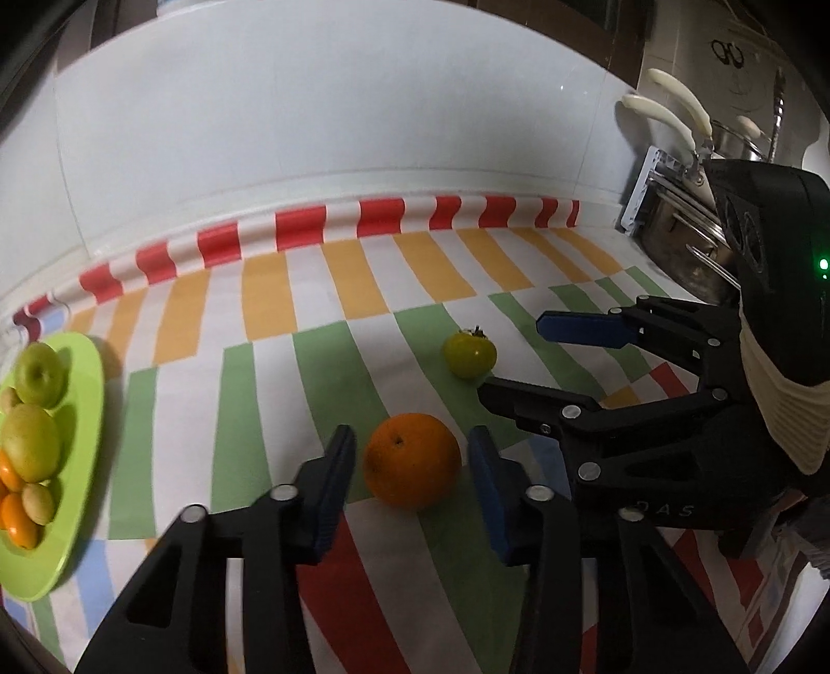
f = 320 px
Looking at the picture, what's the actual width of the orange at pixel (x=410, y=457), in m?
Approximately 0.039 m.
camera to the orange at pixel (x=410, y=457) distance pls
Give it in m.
Around 0.117 m.
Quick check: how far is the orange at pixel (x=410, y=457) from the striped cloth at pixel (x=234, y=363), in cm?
About 12.8 cm apart.
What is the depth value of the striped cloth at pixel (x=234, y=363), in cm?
It's roughly 17.5 cm from the lens.
